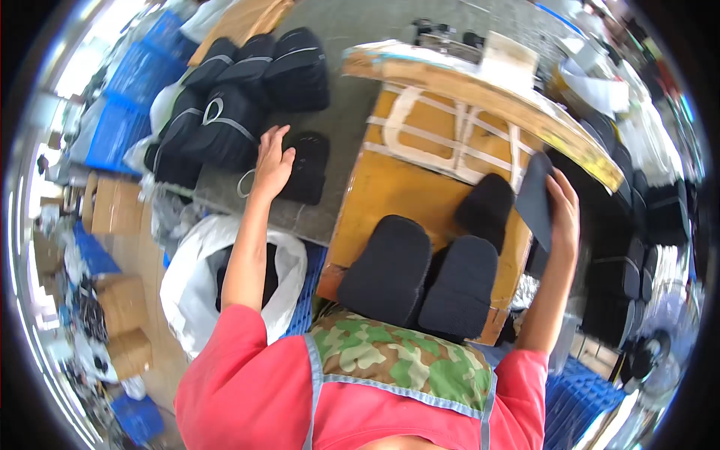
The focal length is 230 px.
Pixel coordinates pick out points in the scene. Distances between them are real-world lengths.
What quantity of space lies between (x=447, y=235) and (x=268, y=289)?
1.557 feet

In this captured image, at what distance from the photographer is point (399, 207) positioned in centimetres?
38.2

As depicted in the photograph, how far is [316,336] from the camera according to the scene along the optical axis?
8.97 inches

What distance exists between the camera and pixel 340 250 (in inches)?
15.59

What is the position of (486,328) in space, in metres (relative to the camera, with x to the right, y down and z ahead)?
(0.242, 0.177, 0.363)

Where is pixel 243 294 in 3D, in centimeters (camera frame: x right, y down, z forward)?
(-18.2, 9.4, 32.2)

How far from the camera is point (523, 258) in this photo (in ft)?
1.159

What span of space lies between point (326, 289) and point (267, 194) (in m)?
0.191

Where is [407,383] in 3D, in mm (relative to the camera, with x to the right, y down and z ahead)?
(46, 140, 182)

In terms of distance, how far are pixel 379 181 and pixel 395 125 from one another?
11.3cm

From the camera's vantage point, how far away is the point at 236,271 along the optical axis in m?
0.320

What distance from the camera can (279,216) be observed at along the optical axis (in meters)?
0.442

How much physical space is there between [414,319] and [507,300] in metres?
0.204

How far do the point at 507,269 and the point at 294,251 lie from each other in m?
0.445

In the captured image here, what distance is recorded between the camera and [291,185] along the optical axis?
0.432m

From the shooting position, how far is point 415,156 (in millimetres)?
377

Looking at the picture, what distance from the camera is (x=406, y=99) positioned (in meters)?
0.377

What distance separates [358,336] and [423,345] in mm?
75
